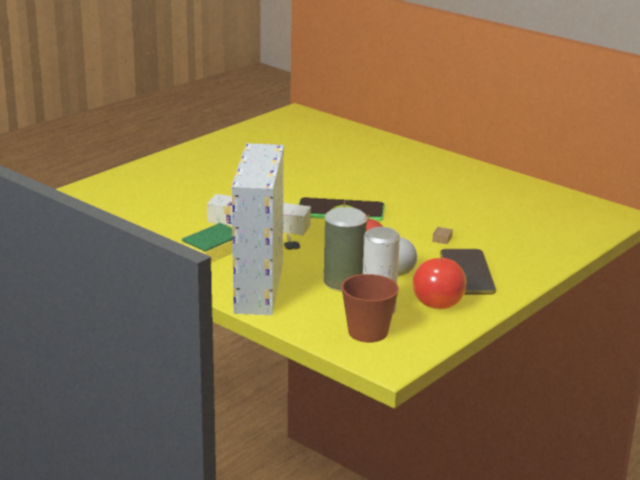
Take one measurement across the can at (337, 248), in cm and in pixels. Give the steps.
Real size ≈ 6.1 cm
Edge pixels: (324, 248), (363, 250)
Size in pixels = √((363 - 324)² + (250 - 248)²) = 39 px
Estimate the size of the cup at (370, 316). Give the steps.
Real size ≈ 10.5 cm
Edge pixels: (370, 274), (370, 342)
Size in pixels = 342 - 274 = 68 px
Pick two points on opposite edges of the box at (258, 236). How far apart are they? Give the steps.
Real size ≈ 26.9 cm
Edge pixels: (258, 144), (258, 314)
Size in pixels = 314 - 144 = 170 px
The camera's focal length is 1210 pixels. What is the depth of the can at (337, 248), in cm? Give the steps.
Distance = focal length × real size / size in pixels = 1210 × 6.1 / 39 = 189.3 cm
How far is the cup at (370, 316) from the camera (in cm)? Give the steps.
Distance = focal length × real size / size in pixels = 1210 × 10.5 / 68 = 186.8 cm
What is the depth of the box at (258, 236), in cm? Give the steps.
Distance = focal length × real size / size in pixels = 1210 × 26.9 / 170 = 191.5 cm
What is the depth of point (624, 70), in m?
2.16
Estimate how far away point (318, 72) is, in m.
2.65
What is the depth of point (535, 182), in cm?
234.1
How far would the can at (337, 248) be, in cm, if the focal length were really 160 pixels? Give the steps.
Distance = focal length × real size / size in pixels = 160 × 6.1 / 39 = 25.0 cm
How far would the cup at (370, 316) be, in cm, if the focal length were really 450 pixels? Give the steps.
Distance = focal length × real size / size in pixels = 450 × 10.5 / 68 = 69.5 cm
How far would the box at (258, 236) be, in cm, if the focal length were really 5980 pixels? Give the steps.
Distance = focal length × real size / size in pixels = 5980 × 26.9 / 170 = 946.2 cm
